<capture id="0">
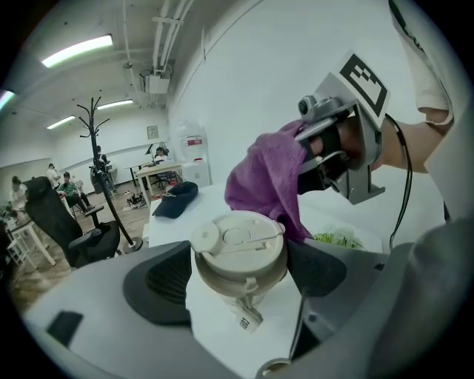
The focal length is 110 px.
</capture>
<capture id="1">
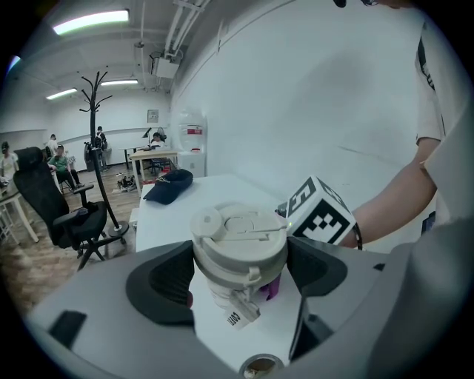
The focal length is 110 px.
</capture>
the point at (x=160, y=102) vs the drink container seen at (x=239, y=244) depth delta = 3260 mm
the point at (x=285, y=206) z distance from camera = 171 mm
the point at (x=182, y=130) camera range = 1093 mm
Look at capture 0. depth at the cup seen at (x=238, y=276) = 64 mm
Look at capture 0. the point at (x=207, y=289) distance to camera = 187 mm
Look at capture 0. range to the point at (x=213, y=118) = 1004 mm
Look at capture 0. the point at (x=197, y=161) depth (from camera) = 1275 mm
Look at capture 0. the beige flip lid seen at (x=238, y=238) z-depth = 82 mm
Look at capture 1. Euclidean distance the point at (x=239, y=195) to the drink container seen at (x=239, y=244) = 488 mm
